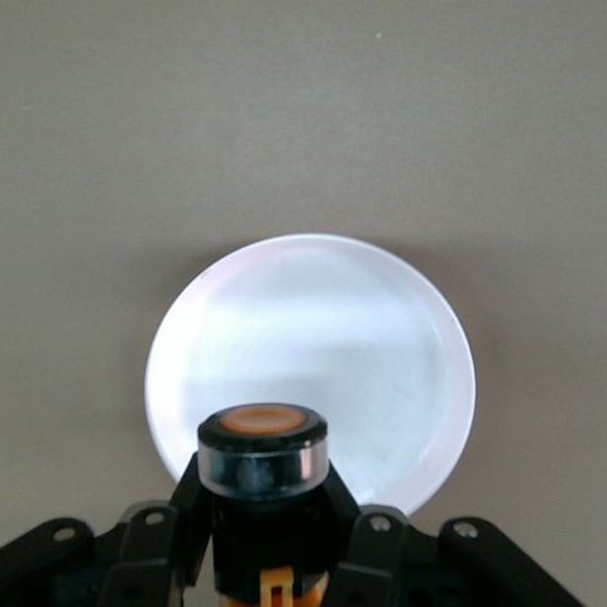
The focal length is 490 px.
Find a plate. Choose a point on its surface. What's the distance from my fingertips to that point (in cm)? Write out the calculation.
Where the fingertips would meet: pixel (268, 483), depth ≈ 16.4 cm
Plate: pixel (324, 323), depth ≈ 28.1 cm
Ahead = object depth - fingertip depth = 28.1 - 16.4 = 11.7 cm
Right of the fingertips ≈ 2.5 cm
Down from the fingertips ≈ -5.0 cm
Distance = sqrt(ahead^2 + right^2 + down^2) = sqrt(11.7^2 + 2.5^2 + (-5.0)^2) = 13.0 cm
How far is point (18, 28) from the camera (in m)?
0.257
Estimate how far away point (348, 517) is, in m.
0.117
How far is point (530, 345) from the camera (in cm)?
28.5
